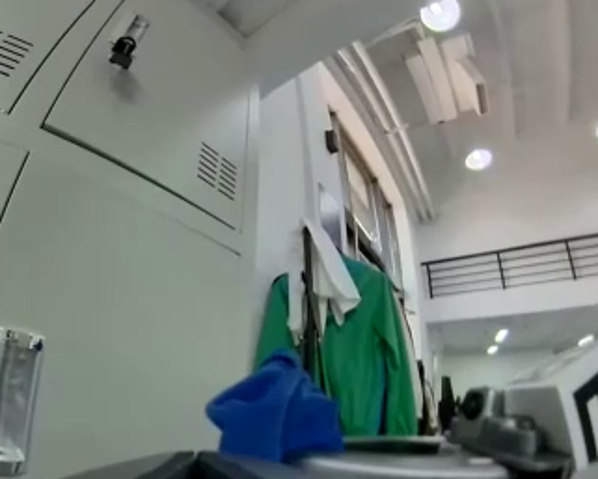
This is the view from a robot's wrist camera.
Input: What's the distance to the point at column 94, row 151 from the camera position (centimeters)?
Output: 22
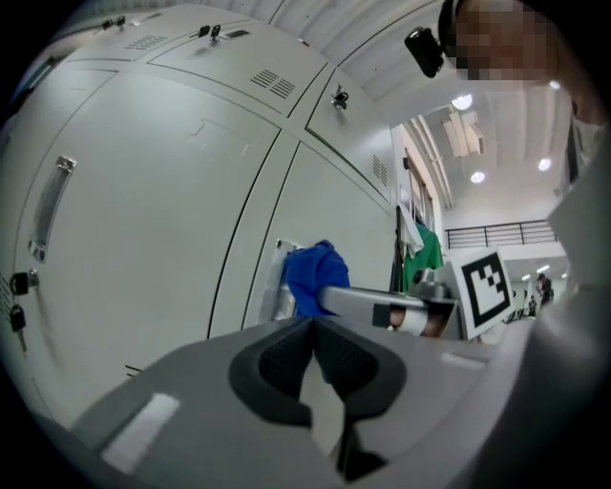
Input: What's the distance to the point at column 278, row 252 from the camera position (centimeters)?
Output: 16
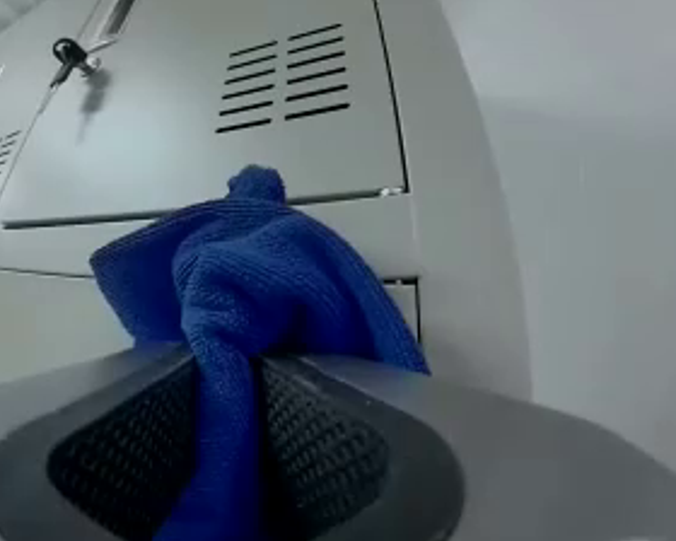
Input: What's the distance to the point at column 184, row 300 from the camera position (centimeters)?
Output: 10
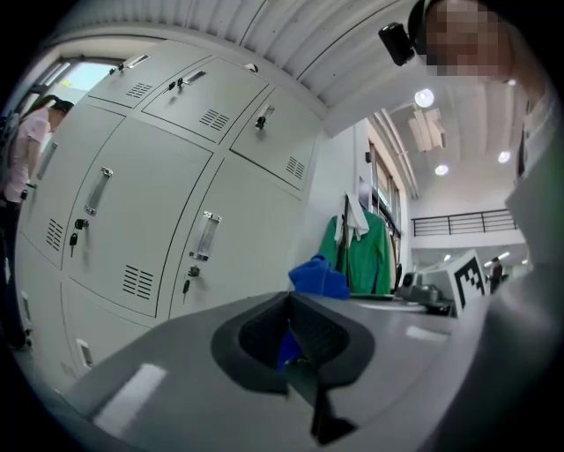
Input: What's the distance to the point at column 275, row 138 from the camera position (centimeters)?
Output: 39
